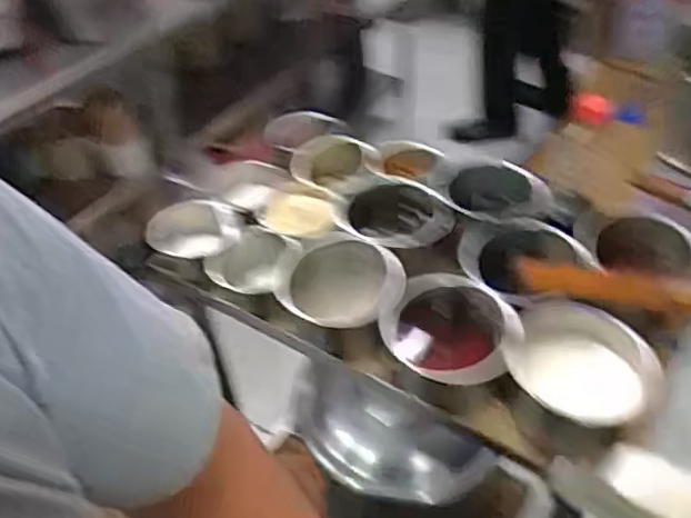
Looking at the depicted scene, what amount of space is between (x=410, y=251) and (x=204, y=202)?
34.3 cm

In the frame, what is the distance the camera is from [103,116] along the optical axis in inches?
55.68

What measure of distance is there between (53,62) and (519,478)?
1.27 metres

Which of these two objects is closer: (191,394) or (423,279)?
(191,394)

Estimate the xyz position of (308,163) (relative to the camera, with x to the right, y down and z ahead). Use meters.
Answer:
(-0.062, -0.158, 1.081)

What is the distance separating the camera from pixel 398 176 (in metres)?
1.00

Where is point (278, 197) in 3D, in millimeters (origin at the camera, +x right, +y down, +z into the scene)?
(-103, -94, 991)

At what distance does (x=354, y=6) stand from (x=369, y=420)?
1608mm

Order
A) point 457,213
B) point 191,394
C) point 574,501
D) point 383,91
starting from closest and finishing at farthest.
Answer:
point 191,394 → point 574,501 → point 457,213 → point 383,91

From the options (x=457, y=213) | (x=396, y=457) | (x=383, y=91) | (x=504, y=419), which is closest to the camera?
(x=504, y=419)

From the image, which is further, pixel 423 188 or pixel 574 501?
pixel 423 188

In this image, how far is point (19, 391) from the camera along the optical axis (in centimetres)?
22.6

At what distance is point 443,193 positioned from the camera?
98.7 cm

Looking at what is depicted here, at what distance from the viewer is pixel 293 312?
2.732ft

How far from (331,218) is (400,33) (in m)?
1.38

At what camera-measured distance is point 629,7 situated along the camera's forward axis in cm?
223.6

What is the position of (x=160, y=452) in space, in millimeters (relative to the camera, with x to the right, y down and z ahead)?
(-92, 97, 324)

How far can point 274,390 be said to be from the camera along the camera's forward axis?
1.08m

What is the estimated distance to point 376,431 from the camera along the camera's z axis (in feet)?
3.50

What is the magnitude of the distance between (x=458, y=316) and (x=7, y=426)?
656 mm

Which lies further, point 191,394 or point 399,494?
point 399,494

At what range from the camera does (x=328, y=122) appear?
47.11 inches

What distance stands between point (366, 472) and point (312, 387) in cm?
16.4
